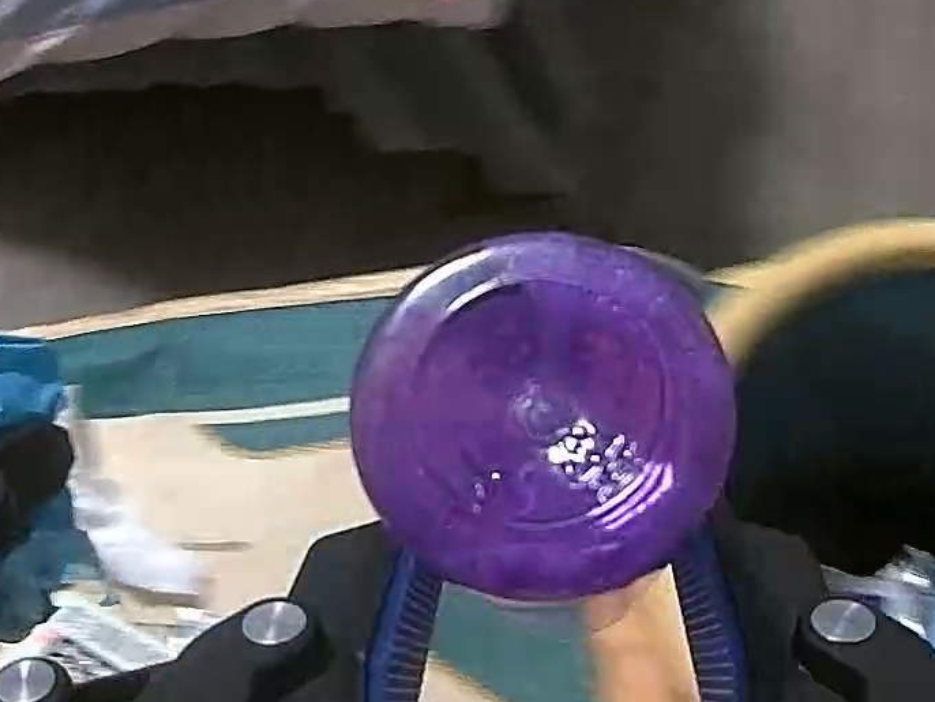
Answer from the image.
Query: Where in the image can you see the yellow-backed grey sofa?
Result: No yellow-backed grey sofa visible.
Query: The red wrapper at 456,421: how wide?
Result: Not in this picture.
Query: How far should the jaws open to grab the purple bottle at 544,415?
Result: 0.040 metres.
